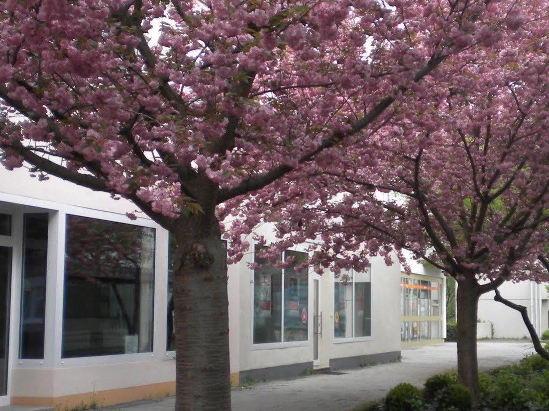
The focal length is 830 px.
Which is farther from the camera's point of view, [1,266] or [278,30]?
[1,266]

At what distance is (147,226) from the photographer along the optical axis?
14.5 meters

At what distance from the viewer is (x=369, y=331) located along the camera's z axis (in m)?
24.3

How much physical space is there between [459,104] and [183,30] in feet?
15.5

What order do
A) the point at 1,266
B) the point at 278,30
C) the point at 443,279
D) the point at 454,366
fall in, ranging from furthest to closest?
the point at 443,279, the point at 454,366, the point at 1,266, the point at 278,30

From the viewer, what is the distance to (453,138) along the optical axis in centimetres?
1265

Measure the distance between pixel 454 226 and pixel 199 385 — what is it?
9.50 metres

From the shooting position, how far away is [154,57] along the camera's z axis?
24.2 feet

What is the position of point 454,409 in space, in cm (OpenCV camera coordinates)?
(270, 308, 1234)

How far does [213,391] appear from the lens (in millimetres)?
6407

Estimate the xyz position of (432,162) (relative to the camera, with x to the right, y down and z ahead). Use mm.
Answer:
(2436, -670, 12741)

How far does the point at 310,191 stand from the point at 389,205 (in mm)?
1747

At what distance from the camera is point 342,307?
2263 cm

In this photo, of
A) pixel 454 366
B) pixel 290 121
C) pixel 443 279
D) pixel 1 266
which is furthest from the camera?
pixel 443 279

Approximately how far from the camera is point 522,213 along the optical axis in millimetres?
12460

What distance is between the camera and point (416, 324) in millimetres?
34642

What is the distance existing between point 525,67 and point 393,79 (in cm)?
416

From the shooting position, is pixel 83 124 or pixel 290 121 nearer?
pixel 83 124

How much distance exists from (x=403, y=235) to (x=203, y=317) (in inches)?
281

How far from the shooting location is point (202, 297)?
21.5 ft

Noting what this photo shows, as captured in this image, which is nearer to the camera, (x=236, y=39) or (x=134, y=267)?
(x=236, y=39)

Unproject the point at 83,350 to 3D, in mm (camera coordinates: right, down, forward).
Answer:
(-2848, 2188, 12892)

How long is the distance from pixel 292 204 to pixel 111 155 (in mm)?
6319
